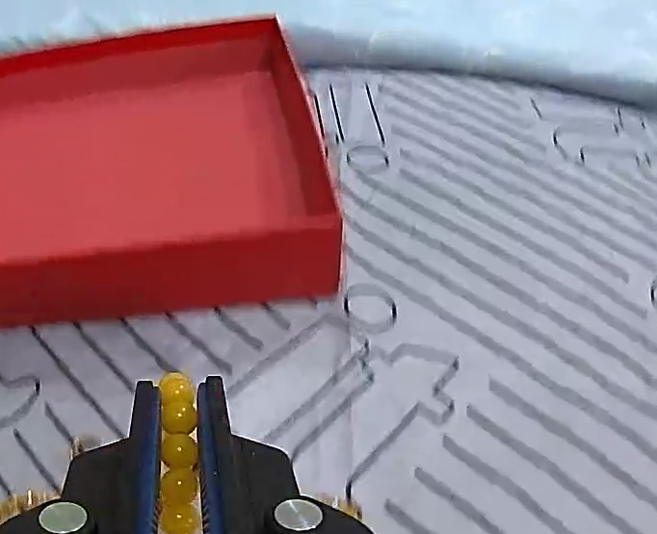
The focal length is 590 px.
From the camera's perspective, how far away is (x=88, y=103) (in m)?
0.423

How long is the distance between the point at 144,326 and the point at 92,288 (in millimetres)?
33

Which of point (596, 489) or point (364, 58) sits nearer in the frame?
point (596, 489)

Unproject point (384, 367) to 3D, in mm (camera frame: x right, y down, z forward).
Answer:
(27, 45, 269)

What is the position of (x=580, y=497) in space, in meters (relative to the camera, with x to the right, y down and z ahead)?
(0.111, 0.094, 0.224)

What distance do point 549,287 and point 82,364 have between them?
240 millimetres

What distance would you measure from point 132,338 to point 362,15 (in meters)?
0.324

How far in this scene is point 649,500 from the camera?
0.221 m

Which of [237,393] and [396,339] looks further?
[396,339]

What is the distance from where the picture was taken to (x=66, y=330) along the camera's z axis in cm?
27.5

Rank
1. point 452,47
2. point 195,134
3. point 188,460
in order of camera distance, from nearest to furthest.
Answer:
point 188,460
point 195,134
point 452,47

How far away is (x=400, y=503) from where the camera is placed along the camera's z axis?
22.5cm

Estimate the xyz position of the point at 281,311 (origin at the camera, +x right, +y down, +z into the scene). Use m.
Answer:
(-0.022, 0.022, 0.289)

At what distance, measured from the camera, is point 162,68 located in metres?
0.430

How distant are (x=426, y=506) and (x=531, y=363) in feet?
0.286

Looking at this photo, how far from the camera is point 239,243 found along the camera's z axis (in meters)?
0.252

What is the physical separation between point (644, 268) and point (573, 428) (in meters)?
0.121

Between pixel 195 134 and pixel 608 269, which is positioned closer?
pixel 608 269

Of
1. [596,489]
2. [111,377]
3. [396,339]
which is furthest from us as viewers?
[396,339]

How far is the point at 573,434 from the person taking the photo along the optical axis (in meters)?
0.245

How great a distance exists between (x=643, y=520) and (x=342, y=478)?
13.7 centimetres

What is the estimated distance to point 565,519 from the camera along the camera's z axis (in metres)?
0.218

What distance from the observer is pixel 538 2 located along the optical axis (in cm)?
49.5
